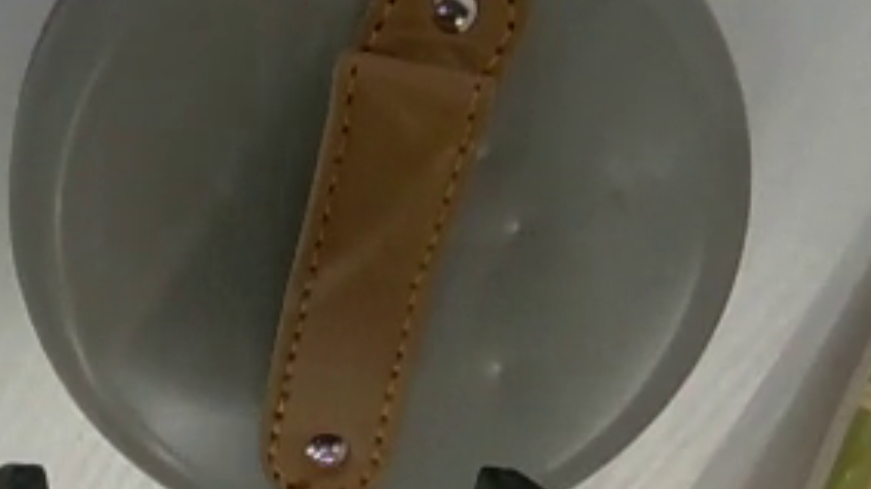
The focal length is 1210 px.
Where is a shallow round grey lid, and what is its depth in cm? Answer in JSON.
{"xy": [173, 109], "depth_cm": 16.0}
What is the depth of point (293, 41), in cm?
15.6
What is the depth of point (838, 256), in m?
0.191
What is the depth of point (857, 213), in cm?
18.8
